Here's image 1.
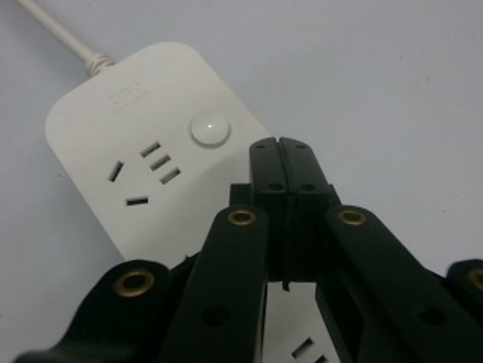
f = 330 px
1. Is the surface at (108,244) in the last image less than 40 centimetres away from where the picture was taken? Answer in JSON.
{"result": true}
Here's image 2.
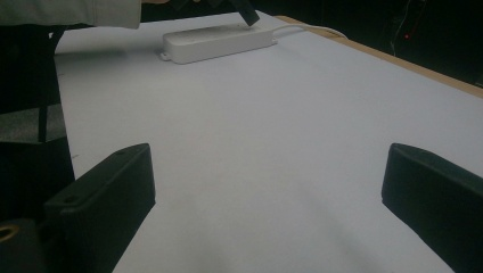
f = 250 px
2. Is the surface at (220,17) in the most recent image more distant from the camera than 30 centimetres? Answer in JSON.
{"result": true}
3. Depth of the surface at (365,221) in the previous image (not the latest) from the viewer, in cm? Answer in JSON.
{"result_cm": 7.4}
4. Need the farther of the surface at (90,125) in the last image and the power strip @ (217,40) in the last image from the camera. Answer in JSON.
{"result": "power strip @ (217,40) in the last image"}
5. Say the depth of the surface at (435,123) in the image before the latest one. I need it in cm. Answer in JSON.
{"result_cm": 16.1}
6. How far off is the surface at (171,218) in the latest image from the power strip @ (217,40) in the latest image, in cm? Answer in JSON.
{"result_cm": 32.0}
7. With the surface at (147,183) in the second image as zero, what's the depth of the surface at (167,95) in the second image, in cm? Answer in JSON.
{"result_cm": 24.0}
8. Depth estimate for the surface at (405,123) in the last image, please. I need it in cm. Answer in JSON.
{"result_cm": 30.4}
